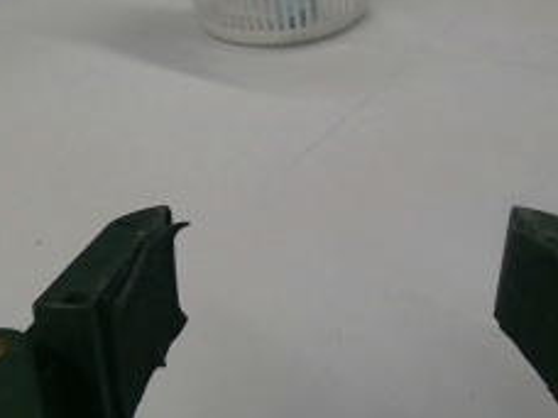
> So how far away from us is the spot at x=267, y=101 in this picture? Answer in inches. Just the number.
11.6
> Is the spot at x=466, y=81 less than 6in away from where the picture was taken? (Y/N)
N
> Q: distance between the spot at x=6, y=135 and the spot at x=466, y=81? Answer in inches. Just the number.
10.2
